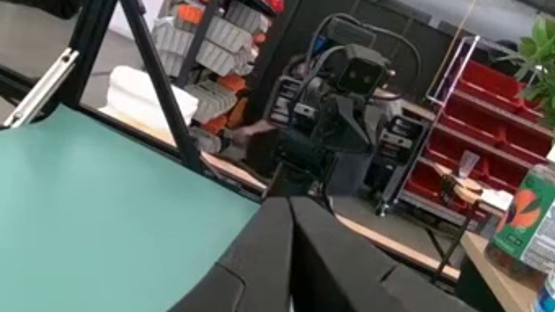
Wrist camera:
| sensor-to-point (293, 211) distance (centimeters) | 9.8 |
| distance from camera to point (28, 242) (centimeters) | 44.4 |
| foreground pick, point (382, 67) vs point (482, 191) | point (382, 67) |
